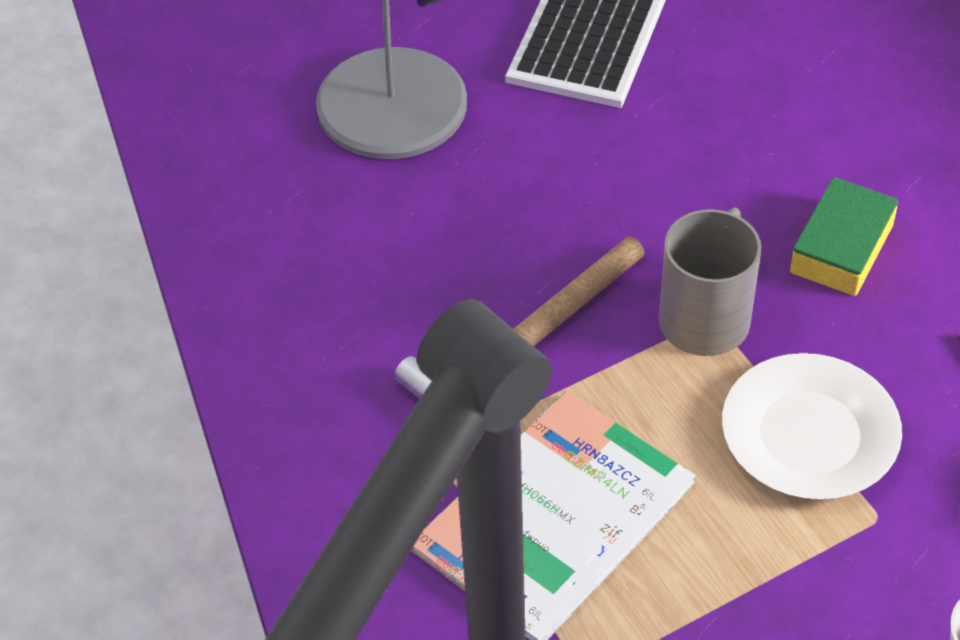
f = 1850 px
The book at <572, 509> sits 1.6 metres from the camera.
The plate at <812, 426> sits 1.7 metres from the camera.
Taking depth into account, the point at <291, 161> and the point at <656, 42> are 0.4 metres apart.
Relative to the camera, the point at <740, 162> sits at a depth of 1.9 metres.
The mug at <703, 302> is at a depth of 1.7 metres.
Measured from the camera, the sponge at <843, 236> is 1.8 metres away.
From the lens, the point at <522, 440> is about 1.7 metres away.
